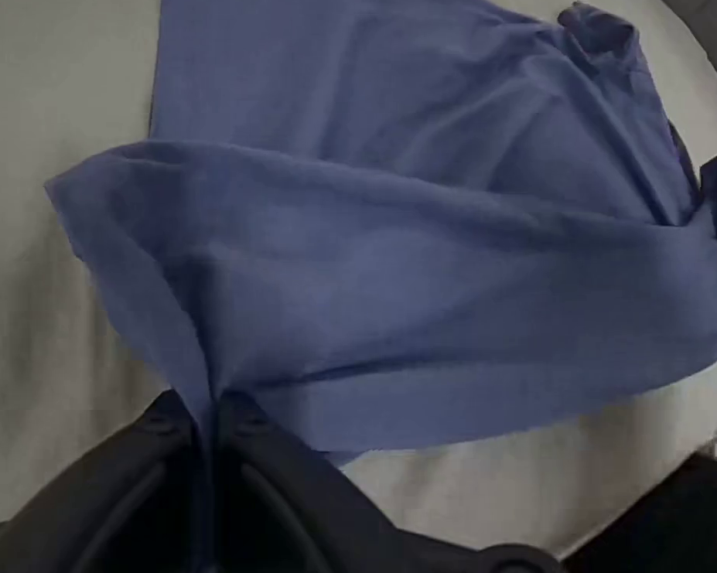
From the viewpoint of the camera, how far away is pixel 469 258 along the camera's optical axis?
8.84 inches

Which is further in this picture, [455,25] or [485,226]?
[455,25]

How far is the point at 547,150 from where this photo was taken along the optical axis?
11.36 inches

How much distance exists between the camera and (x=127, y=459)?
0.240 ft

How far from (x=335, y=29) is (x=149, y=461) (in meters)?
0.256

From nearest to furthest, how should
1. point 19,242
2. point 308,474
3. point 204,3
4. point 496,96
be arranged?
point 308,474, point 19,242, point 204,3, point 496,96

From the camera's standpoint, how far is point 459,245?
0.735 ft

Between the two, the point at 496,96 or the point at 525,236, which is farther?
the point at 496,96

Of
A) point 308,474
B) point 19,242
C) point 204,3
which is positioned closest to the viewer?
point 308,474

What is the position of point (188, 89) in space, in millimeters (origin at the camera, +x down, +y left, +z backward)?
(-97, 80, -187)

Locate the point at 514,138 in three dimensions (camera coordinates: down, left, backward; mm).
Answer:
(-92, -109, -277)

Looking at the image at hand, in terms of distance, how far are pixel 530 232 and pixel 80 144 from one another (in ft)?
0.780

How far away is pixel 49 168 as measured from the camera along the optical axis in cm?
14.5

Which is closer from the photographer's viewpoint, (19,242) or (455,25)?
(19,242)

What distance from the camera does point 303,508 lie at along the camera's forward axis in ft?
0.229

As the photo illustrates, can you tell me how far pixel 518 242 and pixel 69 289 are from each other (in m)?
0.223

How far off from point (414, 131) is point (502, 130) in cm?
7.2

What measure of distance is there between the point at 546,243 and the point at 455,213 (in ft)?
0.230

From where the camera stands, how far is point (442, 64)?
0.272 m

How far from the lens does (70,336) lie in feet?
0.447

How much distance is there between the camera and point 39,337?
0.427ft

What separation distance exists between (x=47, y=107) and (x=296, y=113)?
12.4 cm

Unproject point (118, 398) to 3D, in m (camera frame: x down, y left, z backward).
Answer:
(0.044, 0.083, -0.140)
